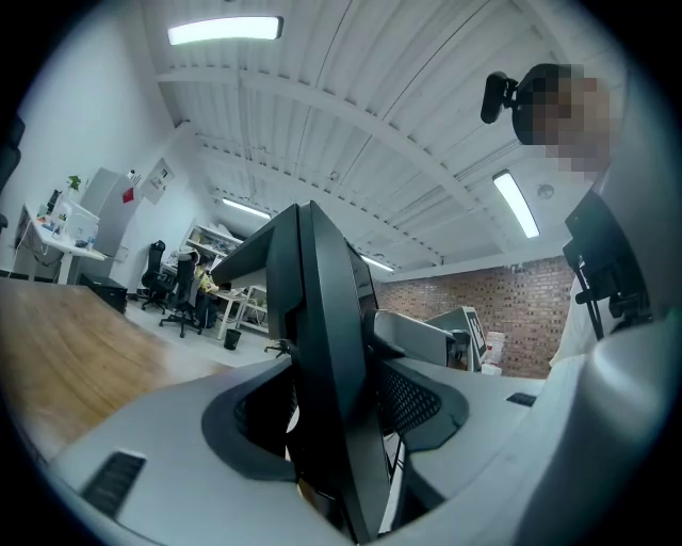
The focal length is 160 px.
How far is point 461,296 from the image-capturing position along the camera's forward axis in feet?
7.830

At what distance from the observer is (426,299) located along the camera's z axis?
314.2 cm

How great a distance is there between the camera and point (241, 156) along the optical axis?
6.584ft

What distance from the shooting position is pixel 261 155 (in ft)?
6.360

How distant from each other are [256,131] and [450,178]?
2.418 m

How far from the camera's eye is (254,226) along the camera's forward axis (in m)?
3.936

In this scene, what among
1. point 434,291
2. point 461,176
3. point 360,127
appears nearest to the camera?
point 360,127

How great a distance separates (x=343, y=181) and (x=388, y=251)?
2.160 metres

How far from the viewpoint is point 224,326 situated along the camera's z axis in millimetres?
1998

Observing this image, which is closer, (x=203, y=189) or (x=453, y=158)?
(x=453, y=158)

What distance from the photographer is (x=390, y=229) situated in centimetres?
281.1

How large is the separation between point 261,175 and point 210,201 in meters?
2.071

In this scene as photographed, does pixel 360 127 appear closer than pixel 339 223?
Yes

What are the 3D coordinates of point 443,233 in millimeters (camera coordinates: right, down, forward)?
(1785, -625, 2438)

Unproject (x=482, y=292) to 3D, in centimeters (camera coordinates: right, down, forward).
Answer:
(227.8, 37.4, 205.7)

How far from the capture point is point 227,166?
2.250m

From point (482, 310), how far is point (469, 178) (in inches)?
75.52
